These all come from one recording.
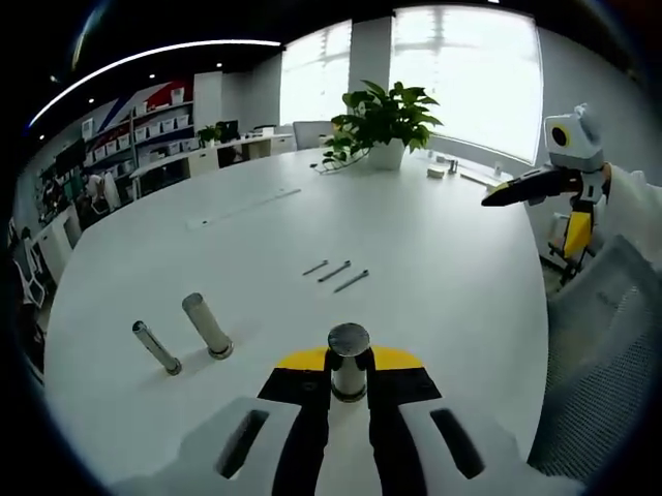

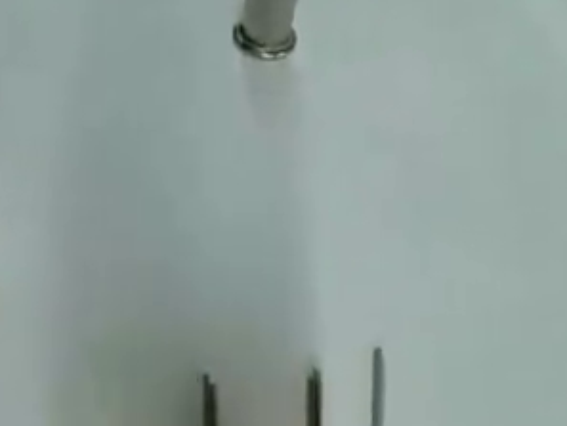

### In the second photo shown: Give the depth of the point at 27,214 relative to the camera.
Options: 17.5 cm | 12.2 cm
12.2 cm

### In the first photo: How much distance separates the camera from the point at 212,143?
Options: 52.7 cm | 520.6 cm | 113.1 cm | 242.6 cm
242.6 cm

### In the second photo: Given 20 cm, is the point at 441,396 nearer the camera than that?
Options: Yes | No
Yes

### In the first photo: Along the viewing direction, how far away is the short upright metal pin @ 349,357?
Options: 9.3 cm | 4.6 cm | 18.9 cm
9.3 cm

